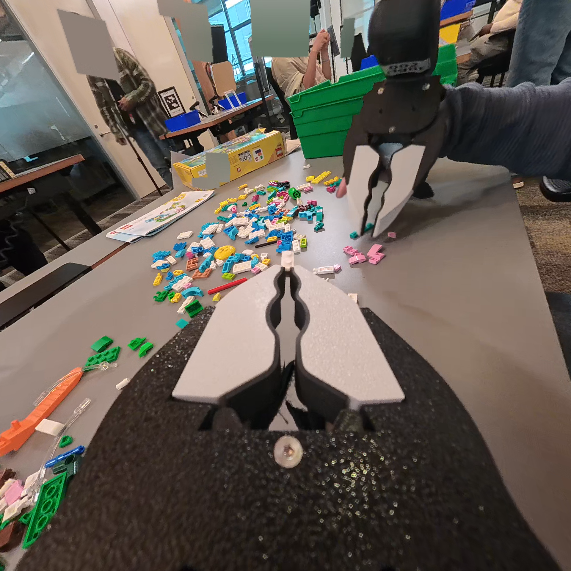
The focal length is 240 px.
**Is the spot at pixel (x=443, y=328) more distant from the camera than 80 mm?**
Yes.

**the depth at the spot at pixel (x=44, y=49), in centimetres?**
271.9

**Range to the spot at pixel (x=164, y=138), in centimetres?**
246.2

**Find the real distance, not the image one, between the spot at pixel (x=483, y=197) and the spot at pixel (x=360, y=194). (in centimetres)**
16.1

